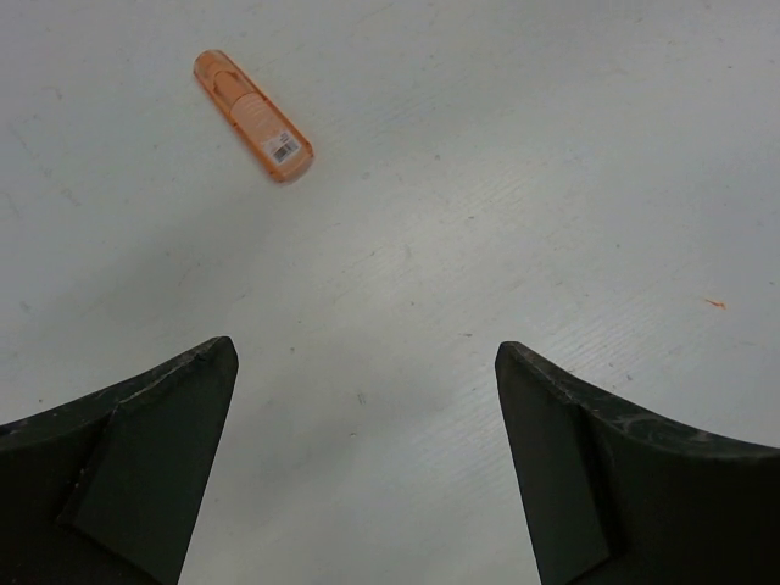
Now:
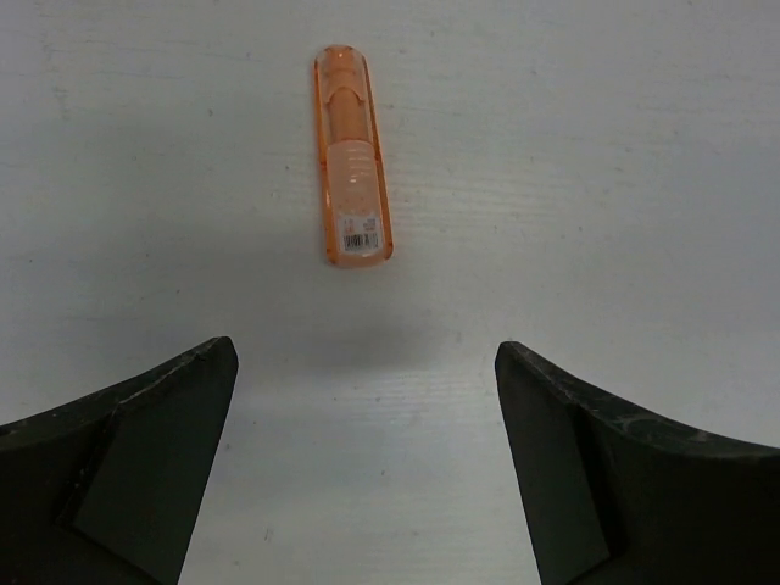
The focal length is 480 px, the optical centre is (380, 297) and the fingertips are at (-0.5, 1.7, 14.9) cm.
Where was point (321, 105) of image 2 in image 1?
[212, 93]
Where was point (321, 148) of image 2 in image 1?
[228, 117]
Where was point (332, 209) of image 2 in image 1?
[255, 144]
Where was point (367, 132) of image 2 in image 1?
[248, 88]
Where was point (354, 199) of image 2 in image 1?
[264, 129]
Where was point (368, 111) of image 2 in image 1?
[242, 76]
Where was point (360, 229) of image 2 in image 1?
[280, 144]
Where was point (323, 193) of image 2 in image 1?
[247, 142]
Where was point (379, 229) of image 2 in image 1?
[292, 136]
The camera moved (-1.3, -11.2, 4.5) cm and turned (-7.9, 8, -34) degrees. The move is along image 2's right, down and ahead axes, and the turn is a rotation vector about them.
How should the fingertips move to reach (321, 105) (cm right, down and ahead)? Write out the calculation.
In image 1: (212, 93)
Lens distortion: small
Corrected for the turn = (212, 93) rotated by (7.9, -8, 34) degrees = (305, -88)
Shift in y = -88 - 105 = -193 px
Pixels from centre = -88 - 297 = -385 px
Depth = (focal length × move down - pixels from centre × move ahead) / shift = (480 × (-11.2) - (-385) × 4.5) / (-193) = (-5376 - (-1732.5)) / (-193) = -3643.5 / (-193) = 18.9 cm
Right of the camera = (x - centre x) × depth / focal length = (321 - 380) × 18.9 / 480 = -2.3 cm
Down from the camera = (y - centre y) × depth / focal length = (105 - 297) × 18.9 / 480 = -7.6 cm
From the fingertips = (right, down, depth) - fingertips = (-2.3, -7.6, 18.9) - (-0.5, 1.7, 14.9) = (-1.8, -9.3, 4.0) cm
Between the fingers? no
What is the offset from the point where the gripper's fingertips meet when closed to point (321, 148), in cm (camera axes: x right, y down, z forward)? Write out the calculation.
In image 1: (228, 117)
Lens distortion: small
Corrected for the turn = (228, 117) rotated by (7.9, -8, 34) degrees = (305, -52)
Shift in y = -52 - 148 = -200 px
Pixels from centre = -52 - 297 = -349 px
Depth = (focal length × move down - pixels from centre × move ahead) / shift = (480 × (-11.2) - (-349) × 4.5) / (-200) = (-5376 - (-1570.5)) / (-200) = -3805.5 / (-200) = 19.0 cm
Right of the camera = (x - centre x) × depth / focal length = (321 - 380) × 19.0 / 480 = -2.3 cm
Down from the camera = (y - centre y) × depth / focal length = (148 - 297) × 19.0 / 480 = -5.9 cm
From the fingertips = (right, down, depth) - fingertips = (-2.3, -5.9, 19.0) - (-0.5, 1.7, 14.9) = (-1.8, -7.6, 4.1) cm
Between the fingers? no
